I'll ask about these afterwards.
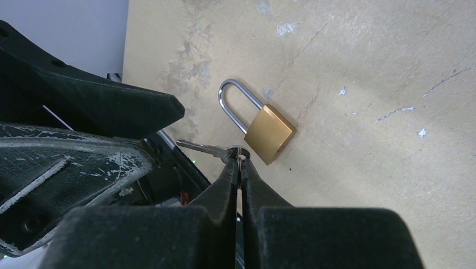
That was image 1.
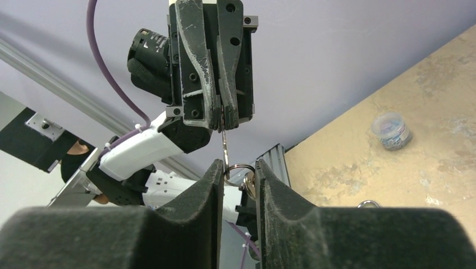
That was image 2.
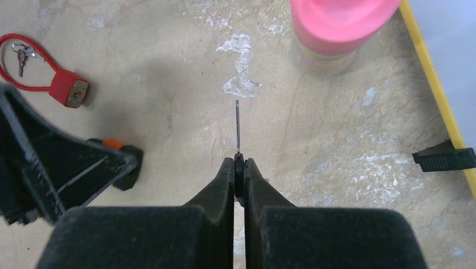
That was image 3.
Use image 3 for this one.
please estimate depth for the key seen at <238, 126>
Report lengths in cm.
23.4 centimetres
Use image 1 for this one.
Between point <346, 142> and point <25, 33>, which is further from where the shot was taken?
point <25, 33>
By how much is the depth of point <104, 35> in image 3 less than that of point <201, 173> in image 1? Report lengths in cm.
14.4 centimetres
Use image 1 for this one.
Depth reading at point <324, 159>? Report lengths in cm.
25.1 centimetres
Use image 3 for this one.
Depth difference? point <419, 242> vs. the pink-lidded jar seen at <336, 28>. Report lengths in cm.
11.6 centimetres
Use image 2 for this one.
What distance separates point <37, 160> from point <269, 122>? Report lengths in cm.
96.4 centimetres
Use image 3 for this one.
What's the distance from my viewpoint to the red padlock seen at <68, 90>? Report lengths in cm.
25.1 centimetres
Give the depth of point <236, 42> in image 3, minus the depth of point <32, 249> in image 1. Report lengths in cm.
10.9 centimetres
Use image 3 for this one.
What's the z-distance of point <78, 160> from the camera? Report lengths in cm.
19.2 centimetres
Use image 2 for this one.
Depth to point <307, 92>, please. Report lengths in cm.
67.7 centimetres
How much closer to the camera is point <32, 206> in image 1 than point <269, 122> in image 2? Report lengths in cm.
62.8 centimetres
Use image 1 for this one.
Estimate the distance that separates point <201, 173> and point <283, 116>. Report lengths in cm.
19.0 centimetres
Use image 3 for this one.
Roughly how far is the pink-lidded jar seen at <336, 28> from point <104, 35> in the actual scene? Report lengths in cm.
25.7 centimetres
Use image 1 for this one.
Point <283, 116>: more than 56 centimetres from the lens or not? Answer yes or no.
no
